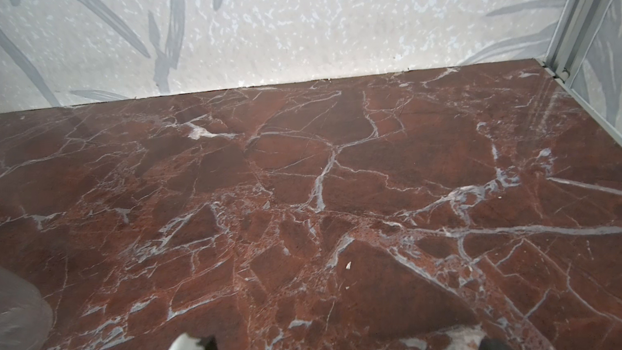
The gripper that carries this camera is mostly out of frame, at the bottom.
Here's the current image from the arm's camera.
Q1. can u tell if the white-wrapped bottle is left or right of gripper
A) left
B) right
A1. A) left

Q2. How far in the gripper's pointing direction does the white-wrapped bottle lie beyond the fingertips?
A) 2.6 inches
B) 1.5 inches
C) 4.7 inches
D) 0.8 inches
A2. A) 2.6 inches

